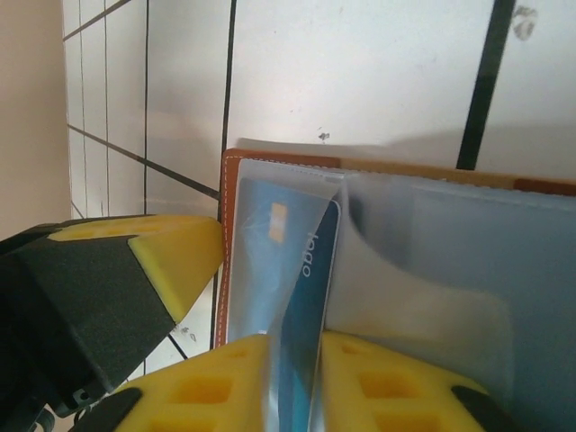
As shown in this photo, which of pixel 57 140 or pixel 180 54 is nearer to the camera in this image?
pixel 180 54

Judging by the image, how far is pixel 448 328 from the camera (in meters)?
0.074

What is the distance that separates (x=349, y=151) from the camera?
96 mm

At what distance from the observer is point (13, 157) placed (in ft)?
1.525

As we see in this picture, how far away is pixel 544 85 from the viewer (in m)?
0.061

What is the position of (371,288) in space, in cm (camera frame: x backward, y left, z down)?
(-8.6, -2.0, 1.7)

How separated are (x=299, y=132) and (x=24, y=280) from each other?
0.099m

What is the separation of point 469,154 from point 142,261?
0.336 feet

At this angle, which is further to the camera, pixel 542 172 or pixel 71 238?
pixel 71 238

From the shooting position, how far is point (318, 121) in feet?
0.341

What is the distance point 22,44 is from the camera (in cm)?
44.0

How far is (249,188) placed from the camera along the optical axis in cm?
12.5

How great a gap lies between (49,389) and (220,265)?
7.3cm

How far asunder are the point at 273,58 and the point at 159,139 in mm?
110

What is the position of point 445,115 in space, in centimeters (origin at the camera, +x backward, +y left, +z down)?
(-7.5, -3.3, -2.2)

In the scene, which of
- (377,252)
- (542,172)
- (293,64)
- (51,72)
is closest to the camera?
(542,172)

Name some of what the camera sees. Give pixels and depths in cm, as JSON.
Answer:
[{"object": "blue credit card", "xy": [297, 261], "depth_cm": 10.4}]

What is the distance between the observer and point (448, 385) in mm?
63
